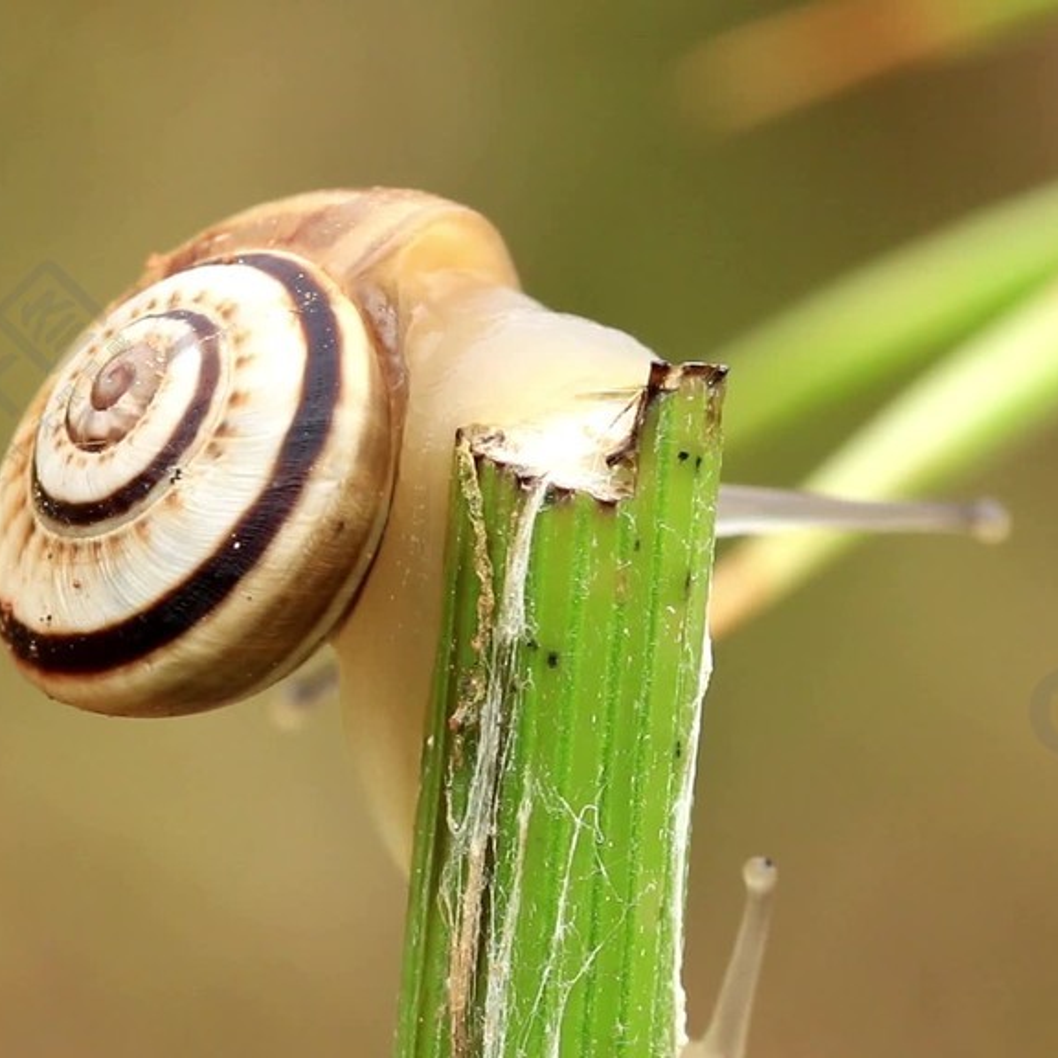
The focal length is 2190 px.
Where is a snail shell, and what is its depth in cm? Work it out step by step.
Position in the image: (280, 461)
Opposite edges: (37, 682), (506, 252)
Apparent size = √((506 - 37)² + (682 - 252)²) = 636 px
Physical size ≈ 1.5 cm
Depth = focal length × physical size / apparent size = 2190 × 1.5 / 636 = 5.2 cm
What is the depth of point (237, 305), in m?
0.052
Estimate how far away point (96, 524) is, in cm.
5.1
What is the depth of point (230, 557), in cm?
5.0
